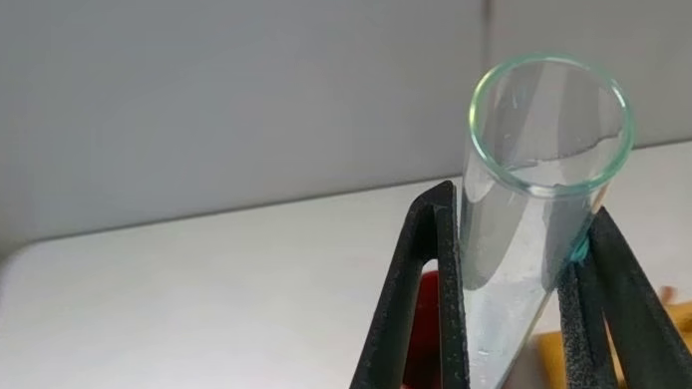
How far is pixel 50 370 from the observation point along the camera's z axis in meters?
0.492

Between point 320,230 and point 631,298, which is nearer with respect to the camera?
point 631,298

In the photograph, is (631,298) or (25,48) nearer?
(631,298)

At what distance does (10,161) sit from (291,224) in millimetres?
200

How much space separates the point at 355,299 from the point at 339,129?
12.6 cm

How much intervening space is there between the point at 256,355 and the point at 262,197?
5.29 inches

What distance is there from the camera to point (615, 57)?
0.438 m

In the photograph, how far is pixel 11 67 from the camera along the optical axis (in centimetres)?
43.0

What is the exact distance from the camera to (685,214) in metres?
0.470

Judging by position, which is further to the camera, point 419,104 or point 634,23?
point 419,104

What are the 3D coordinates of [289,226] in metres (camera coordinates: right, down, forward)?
(-0.043, 0.027, 0.531)

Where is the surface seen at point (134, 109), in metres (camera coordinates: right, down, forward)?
(-0.138, -0.056, 0.460)

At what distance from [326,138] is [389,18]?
115mm

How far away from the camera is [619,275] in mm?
97

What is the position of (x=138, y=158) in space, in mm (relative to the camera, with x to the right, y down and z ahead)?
(-147, -26, 497)

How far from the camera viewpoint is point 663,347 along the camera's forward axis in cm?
8.2

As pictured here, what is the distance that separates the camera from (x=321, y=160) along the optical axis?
20.03 inches

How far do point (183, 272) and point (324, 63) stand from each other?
8.00 inches

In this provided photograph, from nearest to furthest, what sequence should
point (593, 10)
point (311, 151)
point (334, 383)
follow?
point (593, 10), point (334, 383), point (311, 151)

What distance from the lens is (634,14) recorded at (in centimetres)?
40.8

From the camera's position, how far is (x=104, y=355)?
491 millimetres

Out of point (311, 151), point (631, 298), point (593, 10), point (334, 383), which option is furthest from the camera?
point (311, 151)

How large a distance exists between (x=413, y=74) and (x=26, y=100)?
25.0 centimetres
